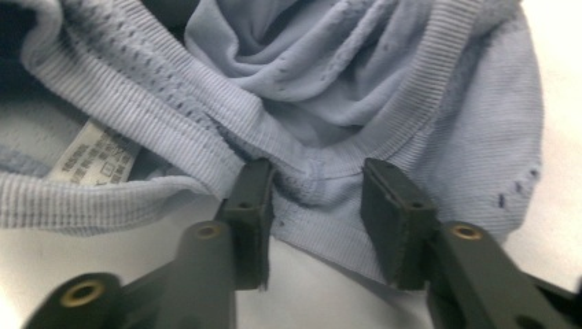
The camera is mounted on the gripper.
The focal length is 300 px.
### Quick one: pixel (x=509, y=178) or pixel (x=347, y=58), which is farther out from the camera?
pixel (x=347, y=58)

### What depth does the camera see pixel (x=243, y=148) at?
approximately 9.8 centimetres

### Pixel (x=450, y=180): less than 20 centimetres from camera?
yes

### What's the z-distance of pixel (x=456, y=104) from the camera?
approximately 8.8 centimetres

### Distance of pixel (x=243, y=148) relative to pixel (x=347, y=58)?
approximately 4.5 centimetres

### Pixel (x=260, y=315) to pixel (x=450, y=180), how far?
approximately 7.3 centimetres

